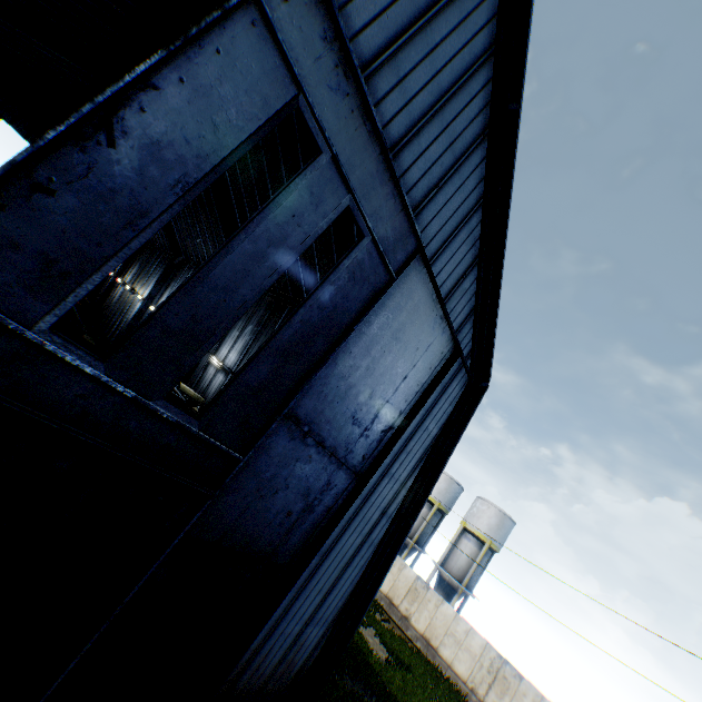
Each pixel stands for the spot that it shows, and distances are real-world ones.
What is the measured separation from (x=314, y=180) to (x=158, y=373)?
355 centimetres

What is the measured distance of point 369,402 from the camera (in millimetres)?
8233

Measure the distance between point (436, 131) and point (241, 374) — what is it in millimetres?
5878

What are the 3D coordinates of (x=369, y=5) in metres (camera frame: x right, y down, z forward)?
(0.28, -5.06, 5.23)

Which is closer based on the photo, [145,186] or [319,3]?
[145,186]

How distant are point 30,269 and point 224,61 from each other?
10.3 feet

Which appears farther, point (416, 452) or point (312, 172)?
point (416, 452)

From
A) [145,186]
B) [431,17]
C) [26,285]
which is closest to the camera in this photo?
[26,285]

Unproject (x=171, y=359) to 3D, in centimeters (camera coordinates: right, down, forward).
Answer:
(-242, 13, 479)

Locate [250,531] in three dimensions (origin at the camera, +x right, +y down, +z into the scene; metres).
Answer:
(-1.98, 3.57, 7.01)

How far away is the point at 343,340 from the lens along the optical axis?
673cm

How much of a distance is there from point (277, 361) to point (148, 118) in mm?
3543

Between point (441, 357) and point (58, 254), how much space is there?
823 centimetres

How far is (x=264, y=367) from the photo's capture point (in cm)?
582

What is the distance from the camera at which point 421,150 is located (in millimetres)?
6817

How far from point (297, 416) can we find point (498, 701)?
2797 cm

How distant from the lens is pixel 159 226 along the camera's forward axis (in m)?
4.20

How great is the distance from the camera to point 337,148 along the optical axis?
5.44 metres

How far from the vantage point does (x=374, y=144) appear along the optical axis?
5.86 m

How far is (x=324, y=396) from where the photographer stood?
7.18 metres

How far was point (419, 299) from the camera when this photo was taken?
8253mm

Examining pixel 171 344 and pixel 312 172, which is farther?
pixel 312 172

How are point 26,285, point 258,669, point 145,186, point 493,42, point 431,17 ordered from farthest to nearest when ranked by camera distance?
point 258,669 → point 493,42 → point 431,17 → point 145,186 → point 26,285
